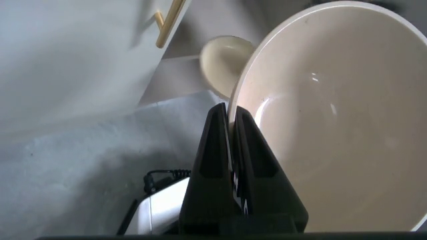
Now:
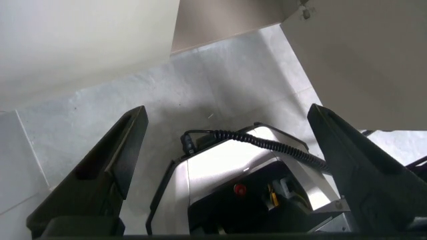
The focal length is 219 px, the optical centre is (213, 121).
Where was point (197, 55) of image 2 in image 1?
[157, 108]
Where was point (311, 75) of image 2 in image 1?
hidden
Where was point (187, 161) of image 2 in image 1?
[149, 198]
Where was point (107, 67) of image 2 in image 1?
[80, 115]
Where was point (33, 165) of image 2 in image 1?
out of view
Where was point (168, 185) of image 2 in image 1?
[131, 221]
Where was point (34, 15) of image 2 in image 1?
[54, 75]
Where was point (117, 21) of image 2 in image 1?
[107, 80]
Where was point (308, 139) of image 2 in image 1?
hidden
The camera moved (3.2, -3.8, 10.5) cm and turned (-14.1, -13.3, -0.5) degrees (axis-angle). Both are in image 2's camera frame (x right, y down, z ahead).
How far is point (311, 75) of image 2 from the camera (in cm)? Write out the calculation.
In image 1: hidden, so can't triangulate
Depth ≈ 68.8 cm
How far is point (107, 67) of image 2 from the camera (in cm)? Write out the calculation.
In image 1: (80, 115)
Lens distortion: small
Corrected for the turn = (80, 115) rotated by (14.1, 13.3, 0.5) degrees = (139, 62)
Parallax in x = 139 − 107 = 32 px
Pixels from centre = 139 − 213 = -74 px
Depth = (focal length × move right − pixels from centre × move ahead) ÷ parallax = (219 × 3.2 − (-74) × 10.5) ÷ 32 = (700.8 − (-777)) ÷ 32 = 1477.8 ÷ 32 = 46.2 cm
